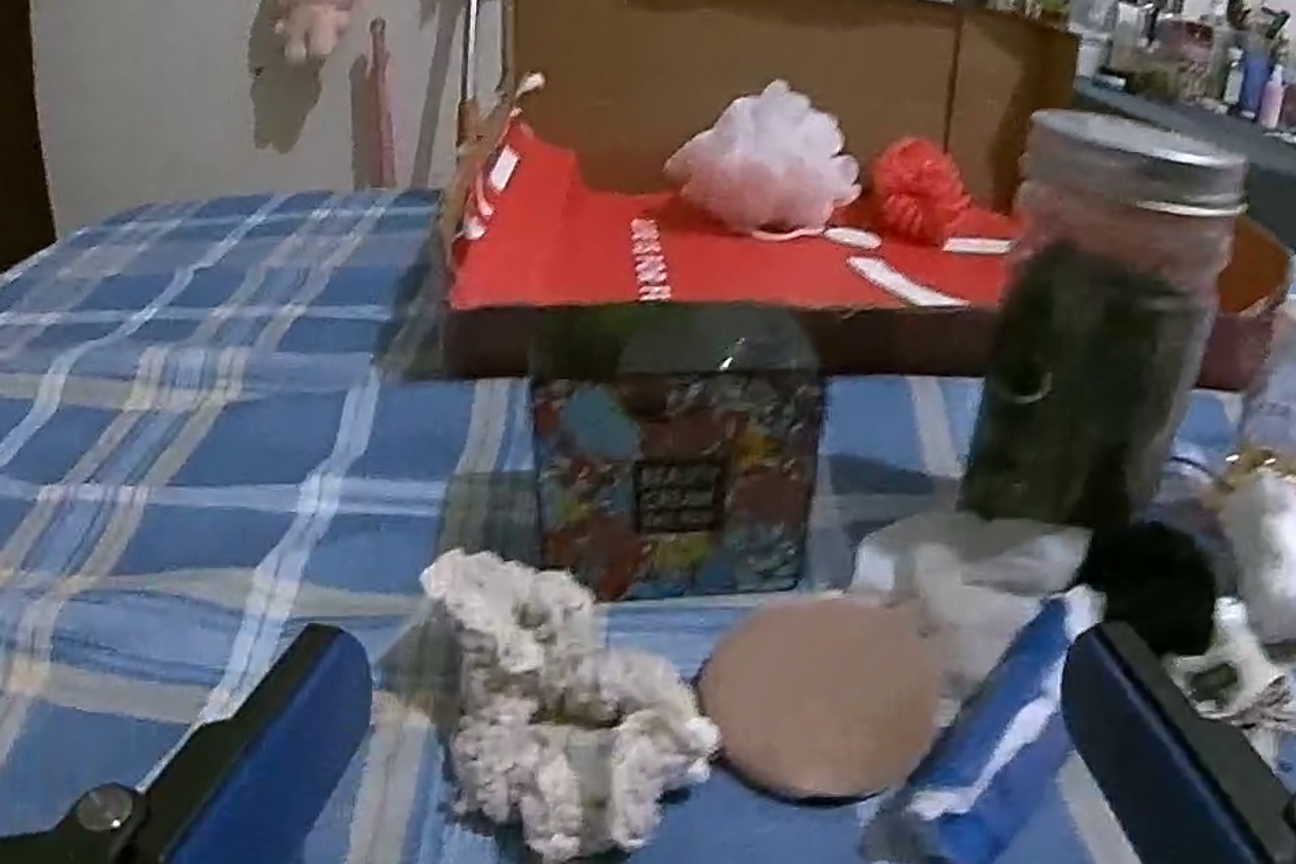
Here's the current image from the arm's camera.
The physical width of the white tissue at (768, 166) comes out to 0.084 meters.
